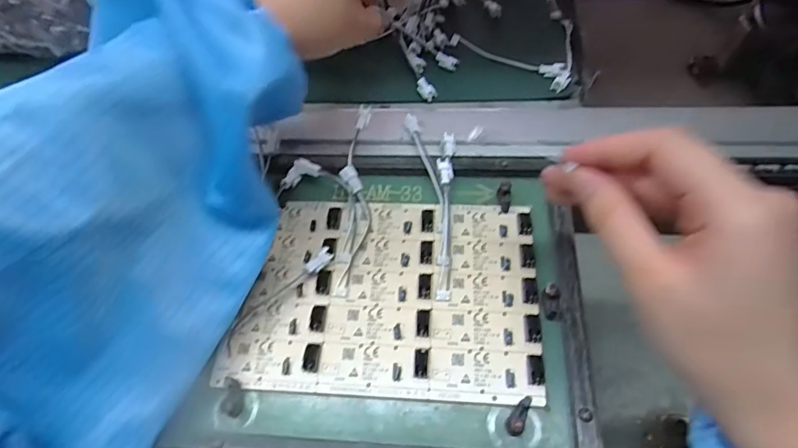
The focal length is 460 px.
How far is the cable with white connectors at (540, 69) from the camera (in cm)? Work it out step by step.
Endpoints: (450, 41), (569, 42)
True span ≈ 10.0 cm
Span in pixels = √((569 − 450)² + (42 − 41)²) = 119 px
Distance = focal length × true span / span in pixels = 460 × 10.0 / 119 = 38.7 cm
